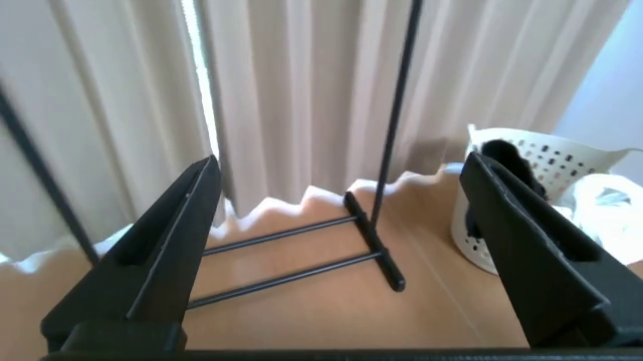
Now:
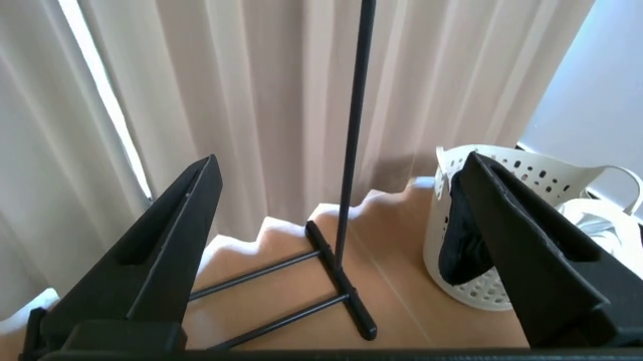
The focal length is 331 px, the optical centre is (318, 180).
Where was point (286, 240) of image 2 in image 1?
[326, 206]
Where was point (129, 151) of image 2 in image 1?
[211, 108]
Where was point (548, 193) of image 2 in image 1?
[572, 176]
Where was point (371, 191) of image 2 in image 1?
[405, 172]
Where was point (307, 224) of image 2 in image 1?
[346, 194]
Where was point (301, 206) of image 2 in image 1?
[343, 178]
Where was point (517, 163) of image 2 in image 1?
[545, 148]
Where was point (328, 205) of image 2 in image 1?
[365, 180]
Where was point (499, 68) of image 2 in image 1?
[534, 62]
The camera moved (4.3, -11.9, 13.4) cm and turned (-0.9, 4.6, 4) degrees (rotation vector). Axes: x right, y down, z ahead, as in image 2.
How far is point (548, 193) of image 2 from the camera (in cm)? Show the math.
In image 1: (572, 176)
Lens distortion: small
With the camera's turn undone = (572, 176) rotated by (0.9, -4.6, -4) degrees = (531, 155)
Parallax in y = 155 − 193 = -38 px
Pixels from centre = 155 − 180 = -25 px
Depth = (focal length × move down − pixels from centre × move ahead) ÷ parallax = (331 × (-11.9) − (-25) × 13.4) ÷ (-38) = (-3938.9 − (-335)) ÷ (-38) = -3603.9 ÷ (-38) = 94.8 cm
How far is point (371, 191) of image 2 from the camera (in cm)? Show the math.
In image 1: (405, 172)
Lens distortion: small
With the camera's turn undone = (405, 172) rotated by (0.9, -4.6, -4) degrees = (376, 162)
Parallax in y = 162 − 191 = -29 px
Pixels from centre = 162 − 180 = -18 px
Depth = (focal length × move down − pixels from centre × move ahead) ÷ parallax = (331 × (-11.9) − (-18) × 13.4) ÷ (-29) = (-3938.9 − (-241.2)) ÷ (-29) = -3697.7 ÷ (-29) = 127.5 cm
